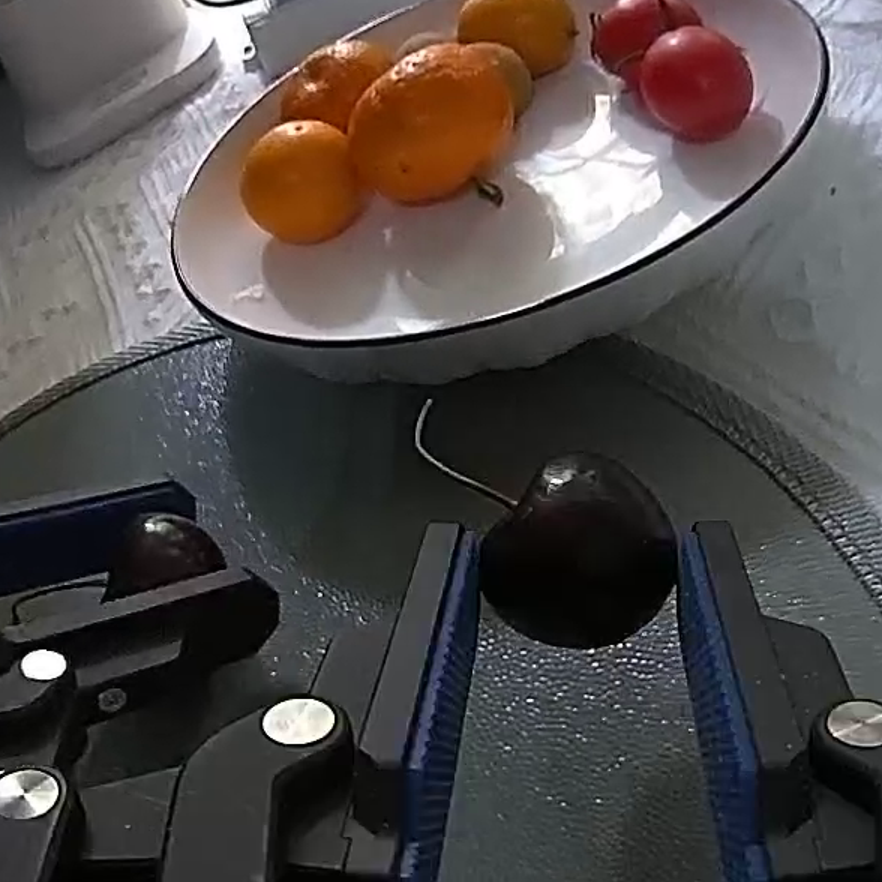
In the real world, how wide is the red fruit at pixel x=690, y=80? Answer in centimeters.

Maybe 3.0 cm.

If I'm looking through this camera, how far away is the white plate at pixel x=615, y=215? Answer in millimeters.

It's roughly 225 mm from the lens.

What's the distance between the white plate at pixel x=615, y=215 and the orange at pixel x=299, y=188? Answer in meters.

Somewhere around 0.083 m.

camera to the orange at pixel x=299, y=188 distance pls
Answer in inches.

About 9.2 in.

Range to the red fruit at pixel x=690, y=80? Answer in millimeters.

Maybe 226 mm.

